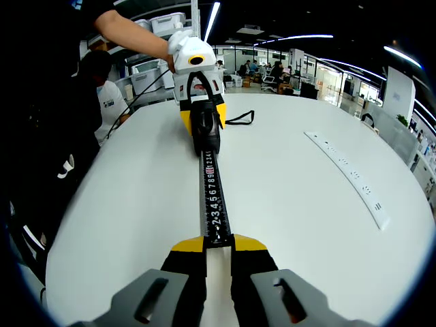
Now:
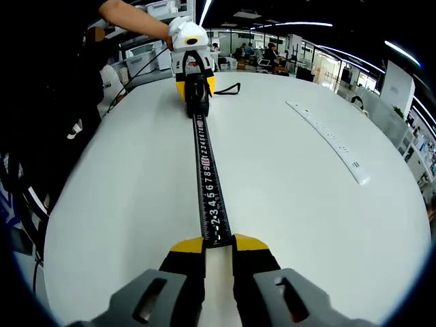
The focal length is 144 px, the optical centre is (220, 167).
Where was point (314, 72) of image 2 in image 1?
[317, 87]
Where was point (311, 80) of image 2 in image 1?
[316, 95]
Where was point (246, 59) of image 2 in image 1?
[251, 76]
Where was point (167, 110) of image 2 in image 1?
[170, 142]
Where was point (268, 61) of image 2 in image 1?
[272, 78]
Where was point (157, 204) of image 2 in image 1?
hidden
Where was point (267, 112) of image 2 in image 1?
[286, 148]
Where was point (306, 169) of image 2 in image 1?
[331, 225]
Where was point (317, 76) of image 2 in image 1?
[320, 90]
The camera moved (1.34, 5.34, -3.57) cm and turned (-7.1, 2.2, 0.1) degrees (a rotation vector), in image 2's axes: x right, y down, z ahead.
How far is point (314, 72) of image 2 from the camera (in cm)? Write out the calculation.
Same point in image 1: (317, 87)
Lens distortion: too large to triangulate
Estimated depth ≈ 369.3 cm
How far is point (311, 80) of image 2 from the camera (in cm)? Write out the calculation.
Same point in image 1: (316, 95)
Lens distortion: too large to triangulate
Estimated depth ≈ 343.2 cm
